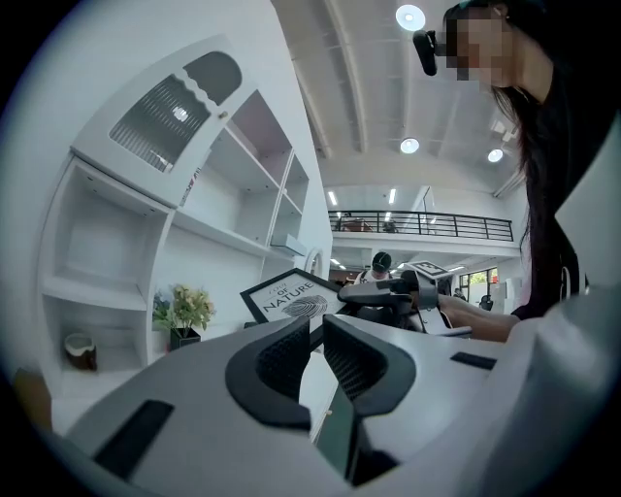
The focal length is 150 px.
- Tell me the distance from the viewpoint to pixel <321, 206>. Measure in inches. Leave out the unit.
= 87.1
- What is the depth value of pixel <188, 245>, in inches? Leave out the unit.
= 20.5
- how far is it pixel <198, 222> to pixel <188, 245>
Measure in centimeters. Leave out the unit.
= 23.4
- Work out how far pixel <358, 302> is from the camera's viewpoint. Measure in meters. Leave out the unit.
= 0.204
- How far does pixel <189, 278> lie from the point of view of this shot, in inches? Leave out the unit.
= 20.6
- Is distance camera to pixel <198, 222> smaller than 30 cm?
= no
